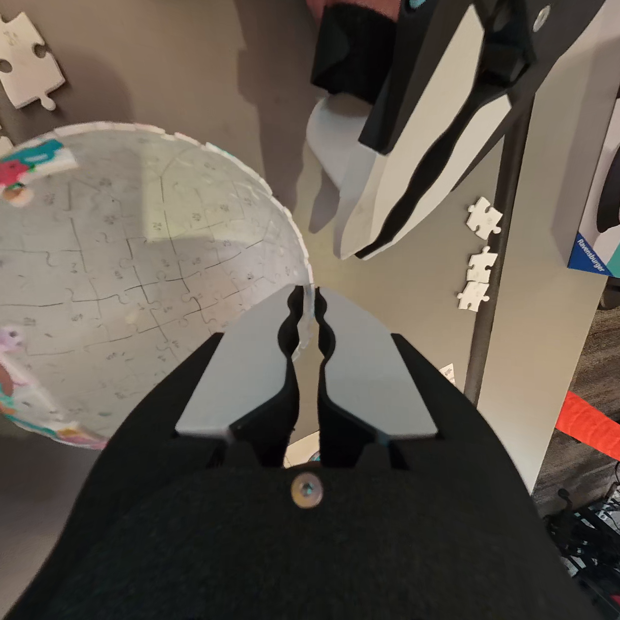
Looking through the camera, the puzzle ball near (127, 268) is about 157 mm away.
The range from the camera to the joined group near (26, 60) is 128 mm.
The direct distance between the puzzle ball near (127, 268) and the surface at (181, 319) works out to 44 mm.
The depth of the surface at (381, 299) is 234 mm.
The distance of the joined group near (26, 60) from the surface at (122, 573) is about 216 mm.
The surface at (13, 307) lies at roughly 104 mm from the camera.
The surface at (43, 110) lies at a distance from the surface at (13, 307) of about 111 mm.
